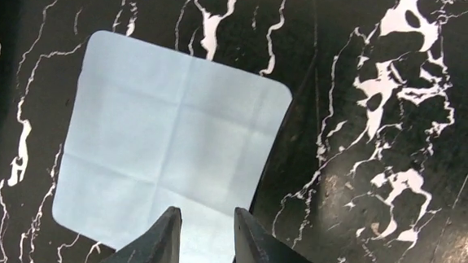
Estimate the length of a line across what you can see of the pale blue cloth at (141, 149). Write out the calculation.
Actual size ≈ 13.2 cm
Opposite edges: (70, 123), (254, 190)
Size in the image = √((254 - 70)² + (190 - 123)²) = 196 px
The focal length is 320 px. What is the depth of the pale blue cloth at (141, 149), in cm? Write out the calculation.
Distance from the camera = focal length · actual size / size in the image = 320 · 13.2 / 196 = 21.6 cm
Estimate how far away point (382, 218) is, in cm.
17.2
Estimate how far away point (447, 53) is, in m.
0.155
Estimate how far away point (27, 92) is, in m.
0.223
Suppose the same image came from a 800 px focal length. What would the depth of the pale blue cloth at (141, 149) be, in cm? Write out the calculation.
Distance from the camera = focal length · actual size / size in the image = 800 · 13.2 / 196 = 53.9 cm
